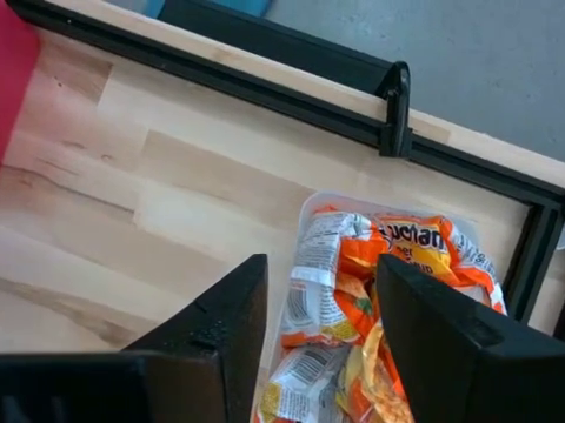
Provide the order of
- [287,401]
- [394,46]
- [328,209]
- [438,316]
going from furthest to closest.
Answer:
[394,46], [328,209], [287,401], [438,316]

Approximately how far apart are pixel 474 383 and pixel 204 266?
0.992 ft

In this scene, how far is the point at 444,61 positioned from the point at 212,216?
1.099 meters

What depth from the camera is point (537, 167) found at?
0.320 metres

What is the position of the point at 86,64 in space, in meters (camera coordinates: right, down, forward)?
(-0.181, -0.136, 0.357)

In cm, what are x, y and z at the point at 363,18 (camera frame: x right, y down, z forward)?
(25.3, -60.6, 118.5)

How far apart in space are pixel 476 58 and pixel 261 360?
1.194 metres

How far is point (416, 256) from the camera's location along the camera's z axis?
0.786 ft

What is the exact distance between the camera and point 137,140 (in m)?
0.351

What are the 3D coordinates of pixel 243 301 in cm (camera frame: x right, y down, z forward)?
(-0.8, 1.8, 7.6)

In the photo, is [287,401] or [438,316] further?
[287,401]

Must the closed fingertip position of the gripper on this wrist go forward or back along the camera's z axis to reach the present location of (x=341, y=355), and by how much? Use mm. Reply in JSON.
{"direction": "forward", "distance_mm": 145}

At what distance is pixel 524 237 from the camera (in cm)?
32.2

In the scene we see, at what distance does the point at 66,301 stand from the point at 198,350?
0.352 metres

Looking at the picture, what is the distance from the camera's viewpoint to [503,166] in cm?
31.3

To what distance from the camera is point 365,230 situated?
235mm

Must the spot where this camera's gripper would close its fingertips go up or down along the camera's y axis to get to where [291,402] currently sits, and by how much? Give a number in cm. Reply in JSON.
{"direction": "down", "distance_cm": 11.1}

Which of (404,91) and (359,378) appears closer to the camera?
(359,378)

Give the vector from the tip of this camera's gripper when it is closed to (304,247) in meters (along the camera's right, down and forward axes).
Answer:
(0.001, 0.006, 0.148)

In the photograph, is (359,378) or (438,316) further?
(359,378)

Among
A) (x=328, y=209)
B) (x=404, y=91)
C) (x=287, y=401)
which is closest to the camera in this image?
(x=287, y=401)

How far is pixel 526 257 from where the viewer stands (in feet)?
1.009

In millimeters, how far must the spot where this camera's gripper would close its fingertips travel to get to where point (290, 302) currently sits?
159

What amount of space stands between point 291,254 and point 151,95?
192 millimetres

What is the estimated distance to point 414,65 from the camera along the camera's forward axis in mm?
1167

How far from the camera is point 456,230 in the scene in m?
0.255

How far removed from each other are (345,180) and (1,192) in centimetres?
31.6
